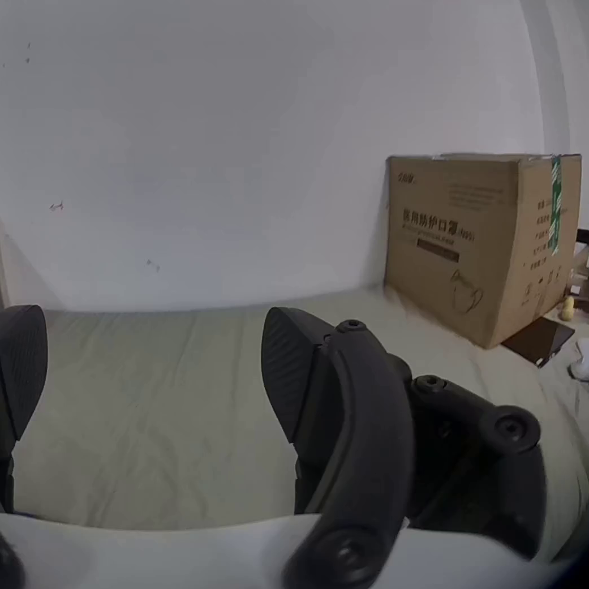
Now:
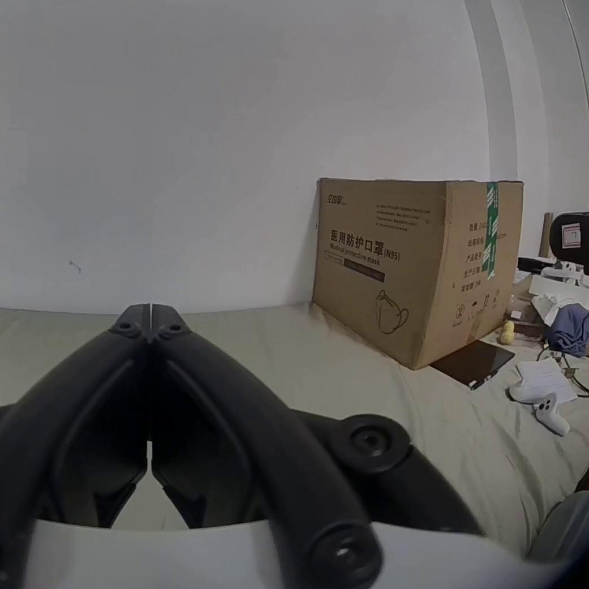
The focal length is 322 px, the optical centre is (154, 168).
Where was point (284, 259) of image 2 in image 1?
[357, 241]
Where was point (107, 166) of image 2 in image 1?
[179, 161]
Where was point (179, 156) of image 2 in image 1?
[250, 145]
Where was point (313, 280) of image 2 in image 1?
[385, 260]
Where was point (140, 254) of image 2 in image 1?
[217, 248]
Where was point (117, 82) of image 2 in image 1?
[180, 74]
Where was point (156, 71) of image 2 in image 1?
[219, 58]
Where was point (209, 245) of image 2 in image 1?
[285, 232]
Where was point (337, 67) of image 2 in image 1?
[395, 41]
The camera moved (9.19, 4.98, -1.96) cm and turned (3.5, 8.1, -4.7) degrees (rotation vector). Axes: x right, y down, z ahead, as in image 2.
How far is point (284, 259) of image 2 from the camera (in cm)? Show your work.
In image 1: (357, 241)
Lens distortion: too large to triangulate
Estimated depth ~ 114.4 cm
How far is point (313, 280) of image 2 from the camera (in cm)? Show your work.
In image 1: (385, 260)
Lens distortion: too large to triangulate
Estimated depth ~ 115.3 cm
